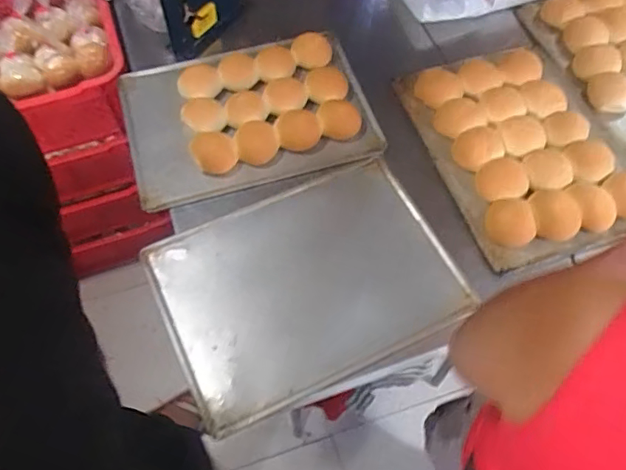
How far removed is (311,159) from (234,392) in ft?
1.422

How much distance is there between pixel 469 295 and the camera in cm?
86.2

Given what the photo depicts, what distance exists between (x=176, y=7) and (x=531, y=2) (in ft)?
2.448

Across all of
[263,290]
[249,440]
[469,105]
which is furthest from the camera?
[249,440]

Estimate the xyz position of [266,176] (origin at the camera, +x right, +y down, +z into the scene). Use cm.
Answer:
(-8.4, -10.4, 97.1)

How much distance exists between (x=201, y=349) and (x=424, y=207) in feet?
1.493

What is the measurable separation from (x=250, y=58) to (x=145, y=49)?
0.244 metres

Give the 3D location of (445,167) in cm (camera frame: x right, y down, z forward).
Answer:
(24.1, -12.3, 98.1)

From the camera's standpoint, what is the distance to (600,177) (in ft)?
3.005

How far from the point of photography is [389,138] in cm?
103.9

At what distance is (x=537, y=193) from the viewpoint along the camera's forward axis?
90.9 cm

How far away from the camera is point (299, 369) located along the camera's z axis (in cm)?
80.7

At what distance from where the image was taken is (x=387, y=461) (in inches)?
55.92

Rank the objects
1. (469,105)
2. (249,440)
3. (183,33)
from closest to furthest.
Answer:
(469,105)
(183,33)
(249,440)

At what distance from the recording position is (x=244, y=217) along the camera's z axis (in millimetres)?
948

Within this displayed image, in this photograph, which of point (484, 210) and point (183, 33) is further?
point (183, 33)

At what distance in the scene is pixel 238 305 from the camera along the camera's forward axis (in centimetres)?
86.9

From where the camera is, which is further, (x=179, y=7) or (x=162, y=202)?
(x=179, y=7)

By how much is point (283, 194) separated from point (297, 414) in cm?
75.8

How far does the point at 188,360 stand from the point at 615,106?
2.953 feet

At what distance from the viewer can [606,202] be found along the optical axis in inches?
35.60

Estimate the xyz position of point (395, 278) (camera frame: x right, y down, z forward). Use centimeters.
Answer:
(13.7, 7.2, 89.7)
